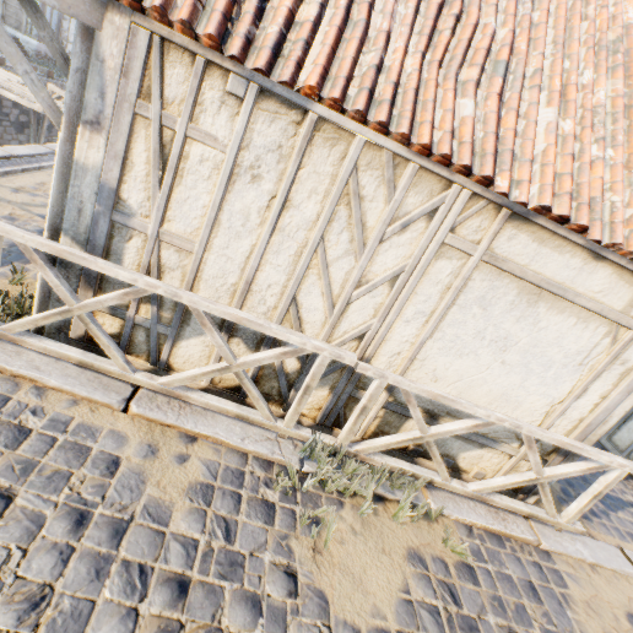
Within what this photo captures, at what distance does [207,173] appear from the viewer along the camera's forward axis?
318cm

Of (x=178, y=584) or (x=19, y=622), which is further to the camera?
(x=178, y=584)

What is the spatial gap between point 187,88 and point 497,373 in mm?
3819

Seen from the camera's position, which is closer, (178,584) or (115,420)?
(178,584)

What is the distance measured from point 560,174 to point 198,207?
121 inches

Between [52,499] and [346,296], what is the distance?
108 inches

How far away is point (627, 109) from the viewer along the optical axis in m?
4.13

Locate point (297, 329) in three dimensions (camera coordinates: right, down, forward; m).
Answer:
(-0.19, 0.13, 3.78)

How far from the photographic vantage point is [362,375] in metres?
4.07

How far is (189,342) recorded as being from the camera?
3.83 meters

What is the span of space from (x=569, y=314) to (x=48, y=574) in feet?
15.0

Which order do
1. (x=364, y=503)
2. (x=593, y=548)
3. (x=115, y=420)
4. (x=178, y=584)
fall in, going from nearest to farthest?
(x=178, y=584) → (x=115, y=420) → (x=364, y=503) → (x=593, y=548)

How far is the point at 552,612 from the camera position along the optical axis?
3.65 metres

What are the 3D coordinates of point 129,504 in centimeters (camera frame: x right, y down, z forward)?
(-135, 136, 273)

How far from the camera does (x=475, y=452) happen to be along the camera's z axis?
4568 mm

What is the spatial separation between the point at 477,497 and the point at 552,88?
4150 millimetres

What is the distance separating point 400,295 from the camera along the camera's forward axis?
3693mm

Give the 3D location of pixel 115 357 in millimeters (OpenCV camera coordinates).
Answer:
(-1837, 379, 3492)

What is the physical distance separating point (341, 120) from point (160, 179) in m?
1.51

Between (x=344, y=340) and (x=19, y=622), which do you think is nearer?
(x=19, y=622)

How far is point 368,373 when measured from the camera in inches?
144

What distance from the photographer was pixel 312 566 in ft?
9.74

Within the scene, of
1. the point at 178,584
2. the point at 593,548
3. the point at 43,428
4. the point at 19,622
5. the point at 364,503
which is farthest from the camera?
the point at 593,548
